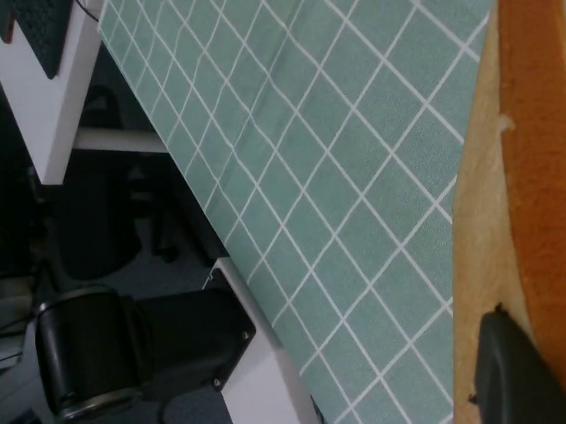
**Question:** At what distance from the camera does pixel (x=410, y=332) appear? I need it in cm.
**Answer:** 35.4 centimeters.

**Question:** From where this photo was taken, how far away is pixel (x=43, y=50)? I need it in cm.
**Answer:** 78.2 centimeters.

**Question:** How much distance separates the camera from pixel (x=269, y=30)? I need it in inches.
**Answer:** 18.8 inches.

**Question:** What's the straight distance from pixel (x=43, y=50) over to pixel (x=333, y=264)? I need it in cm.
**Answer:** 58.7 centimeters.

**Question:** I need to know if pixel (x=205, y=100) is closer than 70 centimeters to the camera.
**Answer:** Yes.

